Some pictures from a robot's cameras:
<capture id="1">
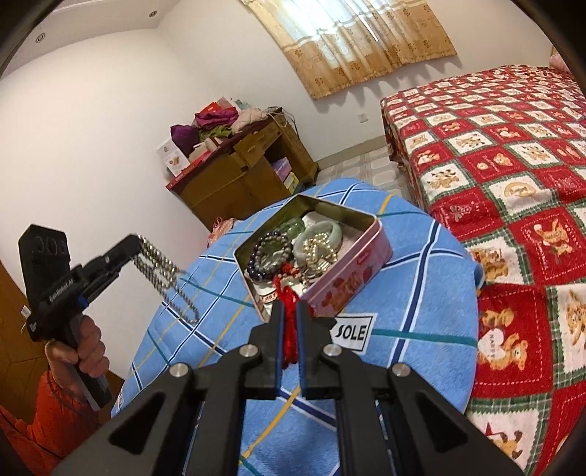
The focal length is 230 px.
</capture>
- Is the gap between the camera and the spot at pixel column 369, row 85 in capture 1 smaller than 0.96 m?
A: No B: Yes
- A
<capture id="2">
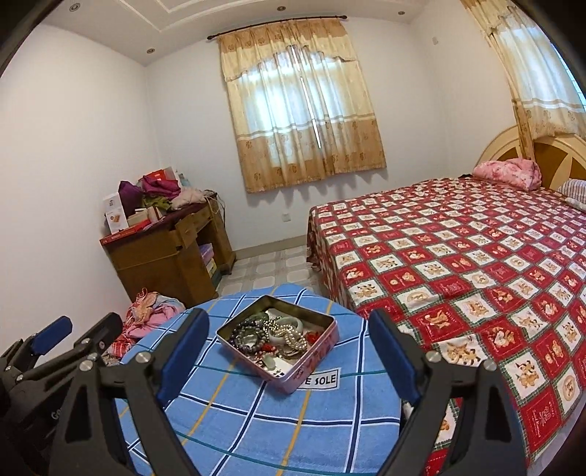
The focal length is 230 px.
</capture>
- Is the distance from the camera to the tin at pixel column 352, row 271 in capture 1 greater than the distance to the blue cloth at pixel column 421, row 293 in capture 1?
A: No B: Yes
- B
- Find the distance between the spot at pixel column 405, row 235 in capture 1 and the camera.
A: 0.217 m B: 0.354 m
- A
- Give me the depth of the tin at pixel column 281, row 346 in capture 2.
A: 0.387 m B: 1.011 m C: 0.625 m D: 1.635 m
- A
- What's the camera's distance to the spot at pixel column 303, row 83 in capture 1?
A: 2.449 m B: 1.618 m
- B
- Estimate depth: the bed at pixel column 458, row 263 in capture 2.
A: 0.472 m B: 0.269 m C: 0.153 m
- A
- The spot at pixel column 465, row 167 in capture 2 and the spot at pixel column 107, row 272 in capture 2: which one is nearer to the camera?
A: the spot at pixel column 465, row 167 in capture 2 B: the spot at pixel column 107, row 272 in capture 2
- B
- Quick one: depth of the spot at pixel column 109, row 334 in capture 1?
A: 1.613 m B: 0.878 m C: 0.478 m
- B
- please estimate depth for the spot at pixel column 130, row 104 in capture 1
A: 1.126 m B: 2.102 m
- A
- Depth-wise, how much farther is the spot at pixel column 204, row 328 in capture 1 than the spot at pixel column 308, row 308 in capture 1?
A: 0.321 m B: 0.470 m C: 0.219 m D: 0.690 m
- C
